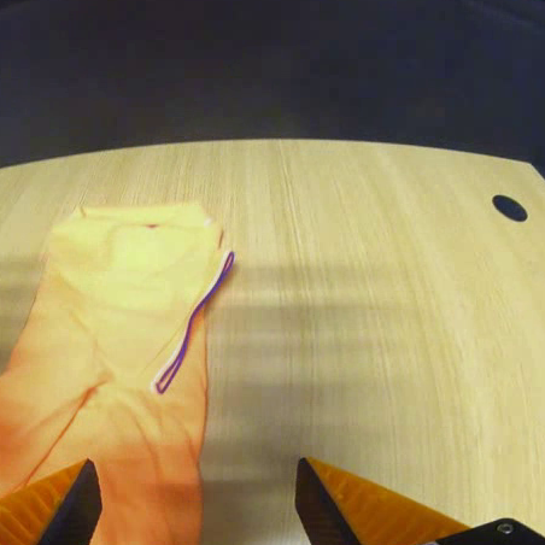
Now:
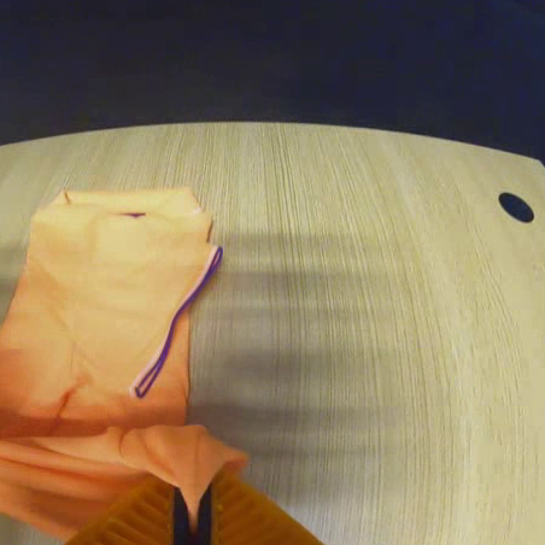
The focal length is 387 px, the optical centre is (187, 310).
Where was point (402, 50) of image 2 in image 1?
[392, 63]
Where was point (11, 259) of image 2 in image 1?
[30, 270]
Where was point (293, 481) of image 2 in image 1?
hidden
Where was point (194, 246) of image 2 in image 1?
[207, 252]
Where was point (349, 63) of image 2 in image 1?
[343, 79]
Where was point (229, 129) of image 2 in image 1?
[234, 147]
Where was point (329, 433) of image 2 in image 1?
[344, 423]
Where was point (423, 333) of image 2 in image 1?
[428, 326]
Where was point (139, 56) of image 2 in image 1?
[147, 77]
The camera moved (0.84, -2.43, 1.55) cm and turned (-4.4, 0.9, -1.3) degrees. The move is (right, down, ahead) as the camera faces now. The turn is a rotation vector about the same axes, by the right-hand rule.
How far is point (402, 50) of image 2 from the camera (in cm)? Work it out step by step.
Match in image 1: (392, 63)
Lens distortion: too large to triangulate
Depth by eye ≈ 28.5 cm
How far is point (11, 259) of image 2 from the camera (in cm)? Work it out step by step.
Match in image 1: (30, 270)
Lens distortion: too large to triangulate
Depth by eye ≈ 39.6 cm
